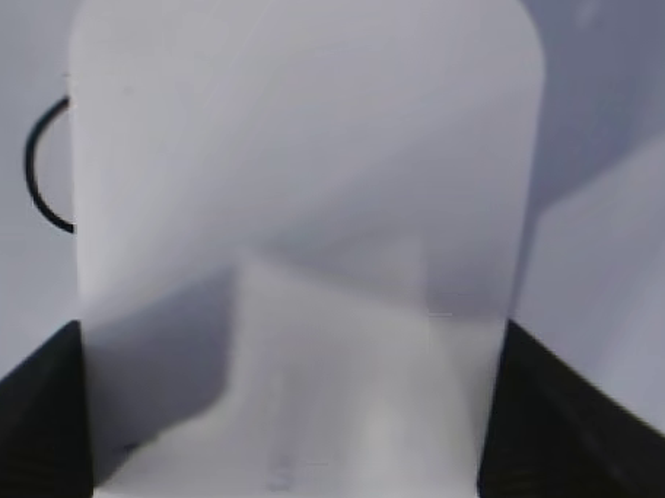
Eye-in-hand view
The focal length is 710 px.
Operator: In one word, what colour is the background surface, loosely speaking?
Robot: grey
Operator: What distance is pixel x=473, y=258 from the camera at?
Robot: 10.2 centimetres
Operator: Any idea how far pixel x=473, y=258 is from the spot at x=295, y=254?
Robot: 2.5 centimetres
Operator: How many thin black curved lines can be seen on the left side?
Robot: just one
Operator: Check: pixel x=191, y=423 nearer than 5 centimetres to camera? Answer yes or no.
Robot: No
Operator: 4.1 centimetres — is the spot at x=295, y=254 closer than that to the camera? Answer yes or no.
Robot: No
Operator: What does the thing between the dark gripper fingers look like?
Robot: a pale, round-cornered object
